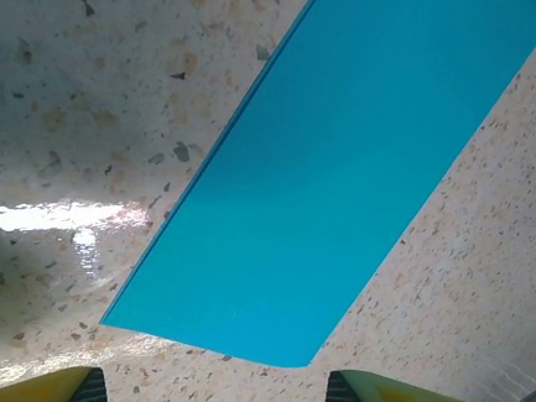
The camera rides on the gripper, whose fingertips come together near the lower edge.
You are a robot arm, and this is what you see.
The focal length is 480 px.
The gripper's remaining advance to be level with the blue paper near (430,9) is 7 centimeters.
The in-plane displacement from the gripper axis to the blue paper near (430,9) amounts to 5 centimeters to the right and 6 centimeters up.
